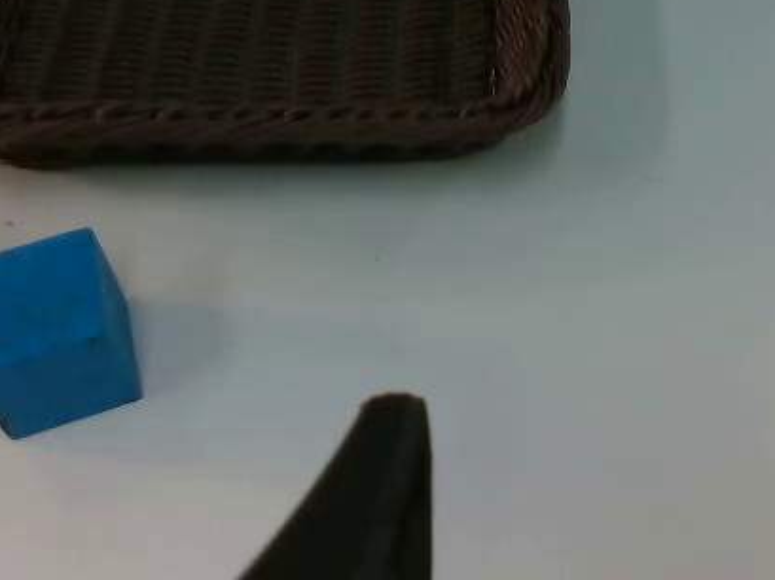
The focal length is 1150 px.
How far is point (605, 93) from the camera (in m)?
0.54
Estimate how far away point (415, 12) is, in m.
0.56
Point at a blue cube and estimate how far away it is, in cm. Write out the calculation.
Position in the image: (46, 328)
Endpoints: (18, 249), (69, 422)
Apparent span = √((69 - 18)² + (422 - 249)²) = 180 px
Physical span ≈ 6.7 cm
Depth = focal length × physical span / apparent span = 1150 × 6.7 / 180 = 42.8 cm
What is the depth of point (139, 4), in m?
0.57
